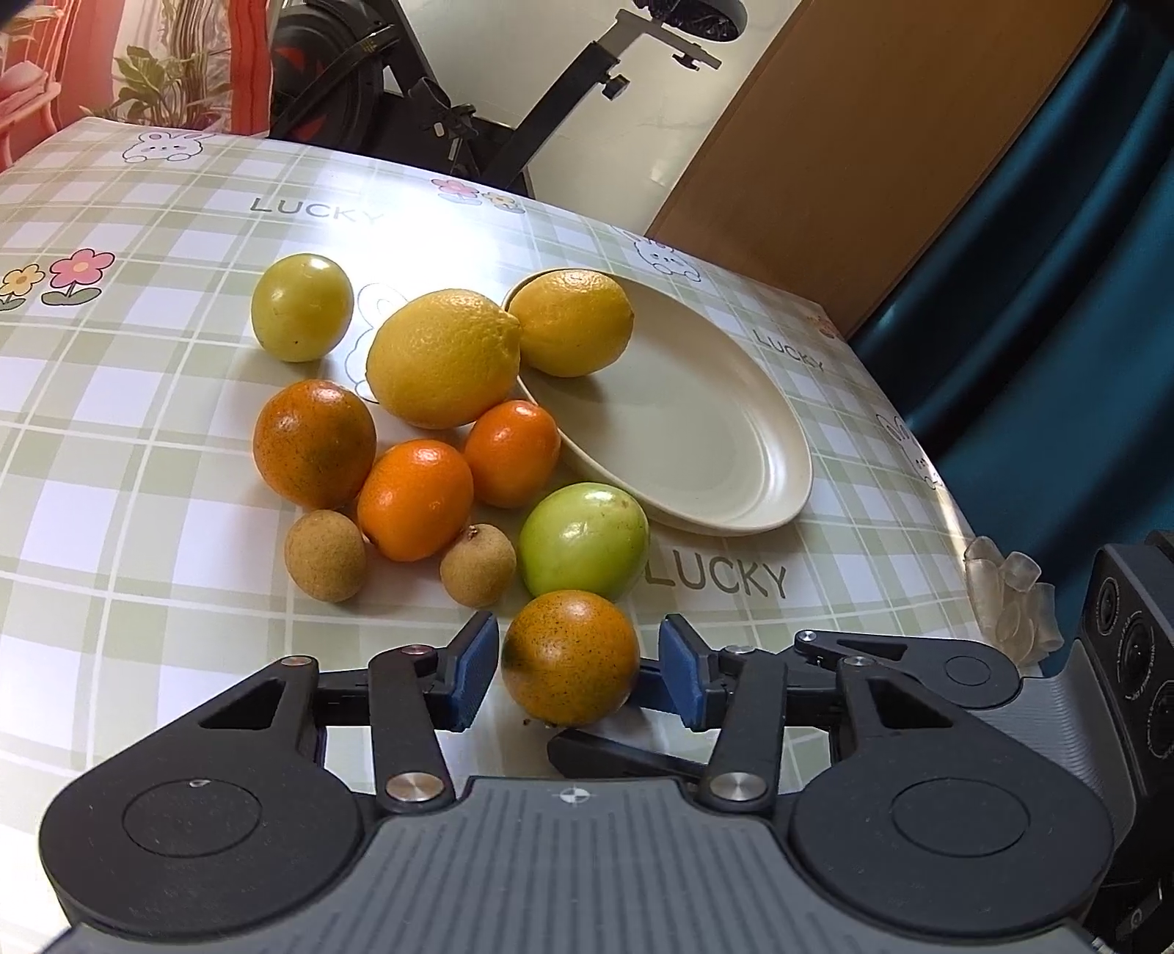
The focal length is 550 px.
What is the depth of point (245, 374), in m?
0.199
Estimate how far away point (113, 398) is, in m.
0.160
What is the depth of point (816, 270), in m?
0.630
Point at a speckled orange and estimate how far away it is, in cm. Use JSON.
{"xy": [569, 657], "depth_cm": 14.1}
